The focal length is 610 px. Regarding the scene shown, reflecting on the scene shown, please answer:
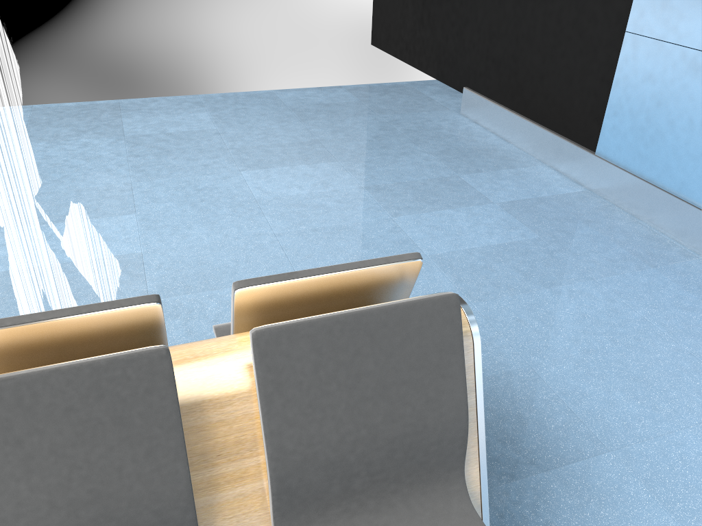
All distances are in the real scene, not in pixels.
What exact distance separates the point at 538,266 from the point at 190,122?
3.30 metres

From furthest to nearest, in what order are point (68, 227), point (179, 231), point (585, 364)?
1. point (179, 231)
2. point (585, 364)
3. point (68, 227)

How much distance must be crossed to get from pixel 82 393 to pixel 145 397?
0.12 metres

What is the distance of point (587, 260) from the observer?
3374 millimetres

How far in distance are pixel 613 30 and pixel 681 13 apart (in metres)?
0.96

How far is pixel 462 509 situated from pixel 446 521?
56 millimetres

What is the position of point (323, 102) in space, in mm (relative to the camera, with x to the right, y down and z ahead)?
(-262, -1554, 5878)

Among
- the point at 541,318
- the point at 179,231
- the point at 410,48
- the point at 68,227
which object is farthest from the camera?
the point at 410,48

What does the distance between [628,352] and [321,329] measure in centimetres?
190

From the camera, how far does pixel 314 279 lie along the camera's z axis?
4.83 ft

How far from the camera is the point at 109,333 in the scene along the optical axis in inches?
54.5

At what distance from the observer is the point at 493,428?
2.26 meters

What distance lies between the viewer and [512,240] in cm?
355

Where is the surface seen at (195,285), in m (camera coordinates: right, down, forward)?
(-0.78, 0.11, 3.03)

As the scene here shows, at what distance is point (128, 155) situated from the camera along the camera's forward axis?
4.51 m

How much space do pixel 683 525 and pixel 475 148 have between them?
3447mm

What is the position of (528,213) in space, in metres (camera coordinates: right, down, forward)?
(1.13, -0.32, 3.88)

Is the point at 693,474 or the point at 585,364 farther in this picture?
the point at 585,364

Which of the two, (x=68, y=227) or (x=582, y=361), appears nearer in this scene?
(x=68, y=227)

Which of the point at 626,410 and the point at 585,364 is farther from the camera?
the point at 585,364

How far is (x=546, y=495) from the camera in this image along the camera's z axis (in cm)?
201

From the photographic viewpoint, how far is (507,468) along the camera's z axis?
82.8 inches

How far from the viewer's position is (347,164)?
4.50 metres
